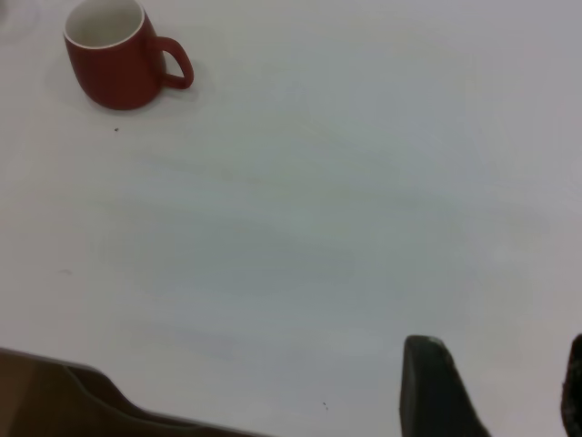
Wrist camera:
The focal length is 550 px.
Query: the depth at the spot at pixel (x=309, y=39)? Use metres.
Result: 0.641 m
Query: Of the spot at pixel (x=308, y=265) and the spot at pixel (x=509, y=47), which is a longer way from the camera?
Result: the spot at pixel (x=509, y=47)
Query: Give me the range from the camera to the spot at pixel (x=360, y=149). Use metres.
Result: 0.564 m
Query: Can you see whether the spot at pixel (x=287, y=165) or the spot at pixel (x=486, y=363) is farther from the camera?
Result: the spot at pixel (x=287, y=165)
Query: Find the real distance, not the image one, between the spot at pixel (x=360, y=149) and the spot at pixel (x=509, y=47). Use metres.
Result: 0.222 m
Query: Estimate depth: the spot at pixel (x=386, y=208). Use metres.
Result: 0.530 m
